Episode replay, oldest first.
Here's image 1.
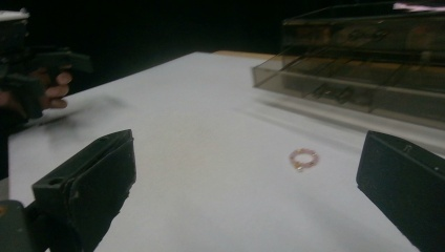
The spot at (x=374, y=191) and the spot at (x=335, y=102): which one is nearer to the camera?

The spot at (x=374, y=191), I think.

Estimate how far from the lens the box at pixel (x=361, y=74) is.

Looks like 27.4 cm.

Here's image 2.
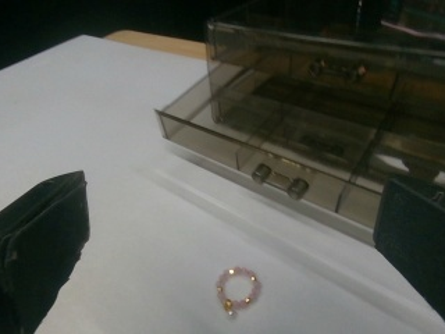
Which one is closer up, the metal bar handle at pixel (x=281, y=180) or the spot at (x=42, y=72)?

Pretty sure it's the metal bar handle at pixel (x=281, y=180).

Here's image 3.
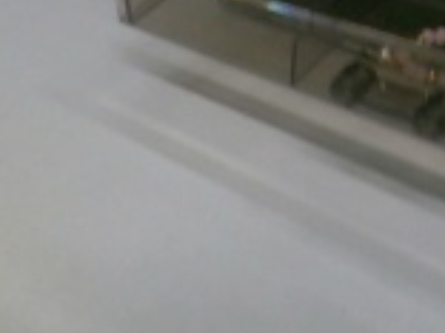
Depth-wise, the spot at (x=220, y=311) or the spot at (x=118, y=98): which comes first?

The spot at (x=220, y=311), by the look of it.

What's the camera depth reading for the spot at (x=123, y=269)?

19.6 cm.

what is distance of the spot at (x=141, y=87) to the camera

About 27.0 cm.

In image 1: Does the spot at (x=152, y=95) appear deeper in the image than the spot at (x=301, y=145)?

Yes

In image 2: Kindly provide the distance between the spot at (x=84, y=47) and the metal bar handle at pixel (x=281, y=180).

Around 50.2 cm.

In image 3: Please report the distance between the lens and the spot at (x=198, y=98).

I'd estimate 26.4 cm.

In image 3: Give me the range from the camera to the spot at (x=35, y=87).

I'd estimate 27.2 cm.

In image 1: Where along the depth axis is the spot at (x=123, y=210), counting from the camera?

20.4 cm from the camera.

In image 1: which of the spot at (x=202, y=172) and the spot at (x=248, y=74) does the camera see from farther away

The spot at (x=248, y=74) is more distant.

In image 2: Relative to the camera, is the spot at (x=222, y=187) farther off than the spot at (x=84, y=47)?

No

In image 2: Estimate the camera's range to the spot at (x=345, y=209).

The camera is 18.5 cm from the spot at (x=345, y=209).

